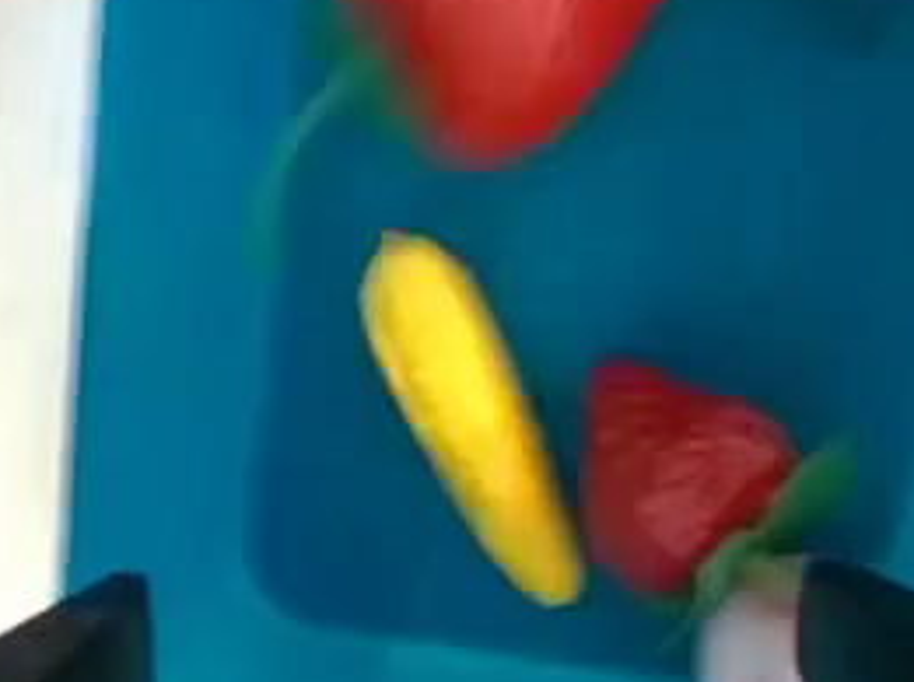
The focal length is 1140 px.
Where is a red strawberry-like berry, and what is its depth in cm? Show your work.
Position in the image: (691, 459)
Endpoints: (633, 585), (706, 392)
Size in the image = sqrt((706 - 633)**2 + (585 - 392)**2) = 206 px
Actual size ~ 3.0 cm
Depth = focal length * actual size / size in the image = 1140 * 3.0 / 206 = 16.6 cm
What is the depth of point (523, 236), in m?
0.176
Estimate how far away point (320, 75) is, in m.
0.170
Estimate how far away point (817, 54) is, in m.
0.165
